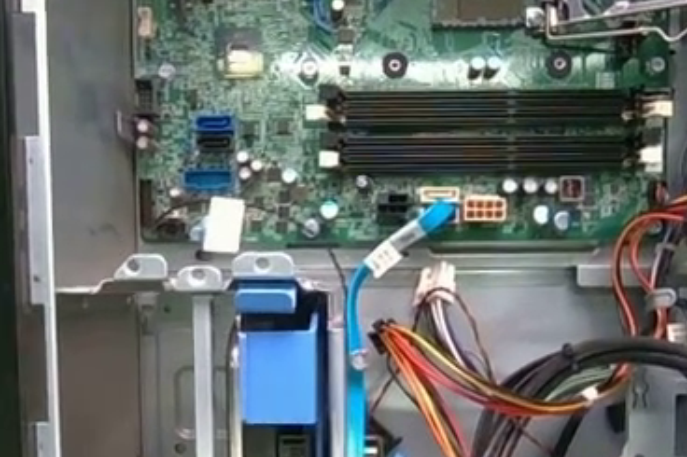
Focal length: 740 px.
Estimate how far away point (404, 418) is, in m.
0.37
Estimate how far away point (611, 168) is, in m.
0.34
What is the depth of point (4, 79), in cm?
18.9
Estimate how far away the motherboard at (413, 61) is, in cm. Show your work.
Real size: about 24.5 cm
Edge pixels: (135, 61), (669, 61)
Size in the image = 669 - 135 = 534 px
Depth = focal length * real size / size in the image = 740 * 24.5 / 534 = 34.0 cm
